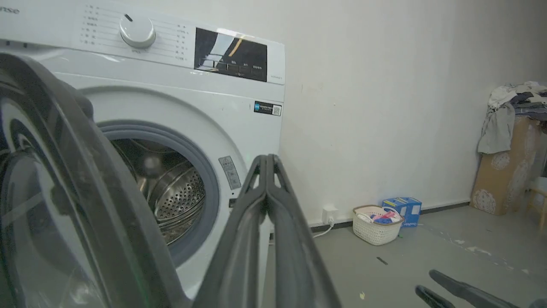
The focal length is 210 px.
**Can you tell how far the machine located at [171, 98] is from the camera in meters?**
0.39 m.

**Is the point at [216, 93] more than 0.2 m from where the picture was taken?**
Yes.

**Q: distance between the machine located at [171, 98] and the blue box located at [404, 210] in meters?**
1.59 m.

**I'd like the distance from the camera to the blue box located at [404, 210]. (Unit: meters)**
1.42 m.

